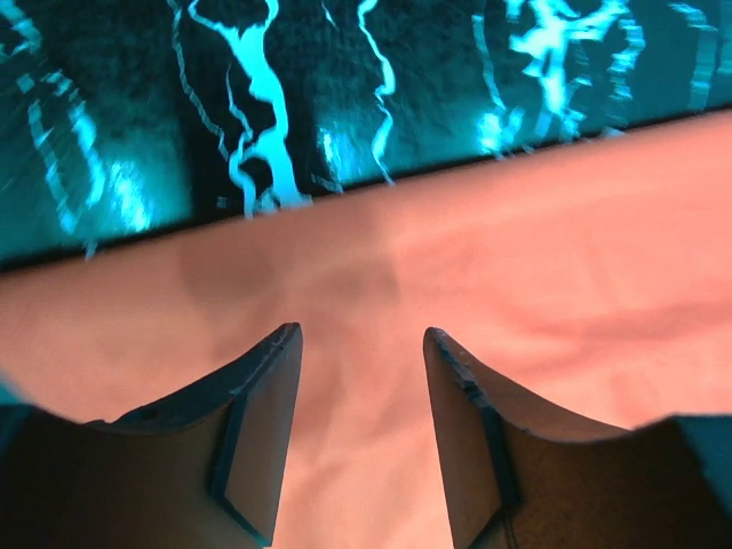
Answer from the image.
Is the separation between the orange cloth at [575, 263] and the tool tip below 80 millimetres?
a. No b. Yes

a.

